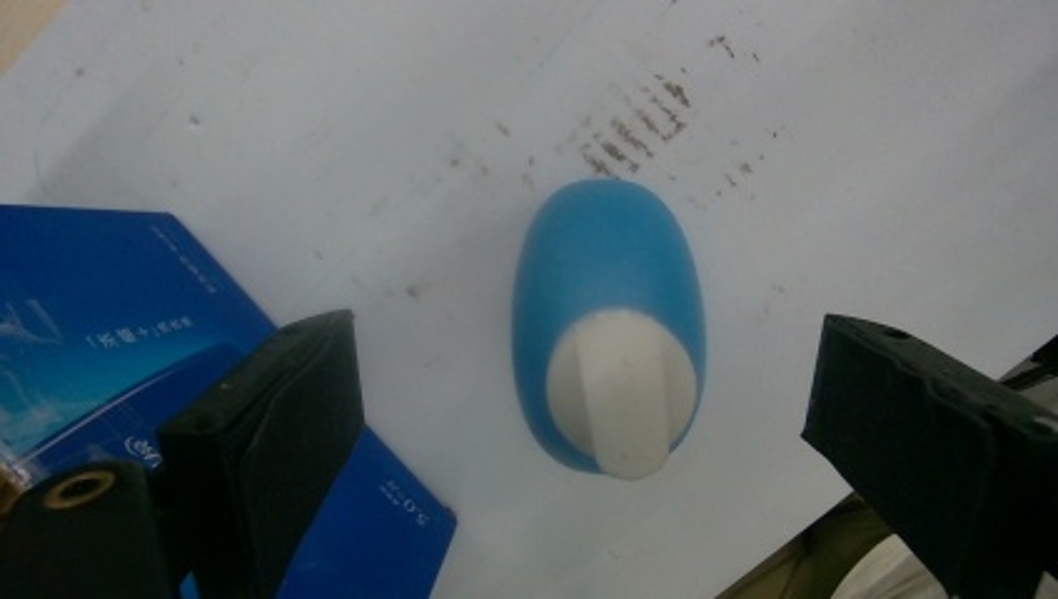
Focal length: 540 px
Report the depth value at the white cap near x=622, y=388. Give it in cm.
11.2 centimetres
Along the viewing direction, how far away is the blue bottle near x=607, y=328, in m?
0.121 metres
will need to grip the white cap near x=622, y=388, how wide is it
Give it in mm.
33 millimetres
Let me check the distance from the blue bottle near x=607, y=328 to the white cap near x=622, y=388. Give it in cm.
1.5 centimetres
